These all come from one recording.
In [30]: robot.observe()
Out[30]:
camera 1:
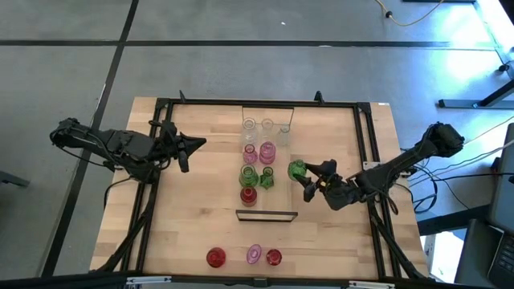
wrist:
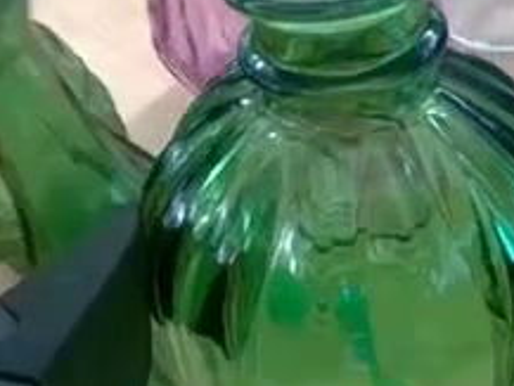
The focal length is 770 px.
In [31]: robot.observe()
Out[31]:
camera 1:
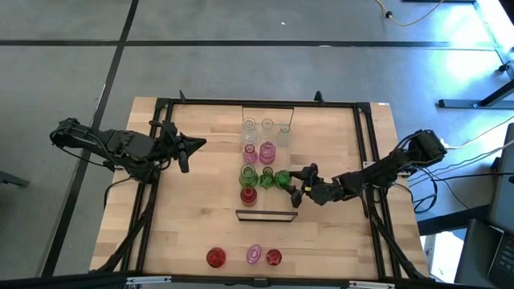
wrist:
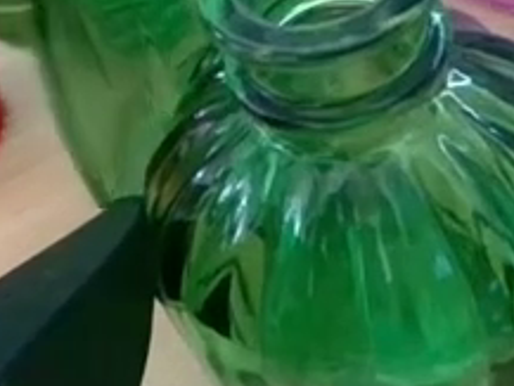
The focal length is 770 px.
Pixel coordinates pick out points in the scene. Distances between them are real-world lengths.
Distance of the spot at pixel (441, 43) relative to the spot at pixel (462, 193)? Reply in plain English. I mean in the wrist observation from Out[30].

A straight line from the spot at pixel (462, 193) to the spot at pixel (441, 43) would be 1.9 centimetres long.

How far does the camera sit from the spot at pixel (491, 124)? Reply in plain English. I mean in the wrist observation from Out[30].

The distance from the camera to the spot at pixel (491, 124) comes out to 9.6 centimetres.

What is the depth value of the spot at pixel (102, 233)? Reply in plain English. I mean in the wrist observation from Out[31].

From where the picture was taken, the spot at pixel (102, 233) is about 9.8 centimetres away.

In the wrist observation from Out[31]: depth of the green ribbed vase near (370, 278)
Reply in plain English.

Measured from the camera, the green ribbed vase near (370, 278) is 9.0 centimetres away.

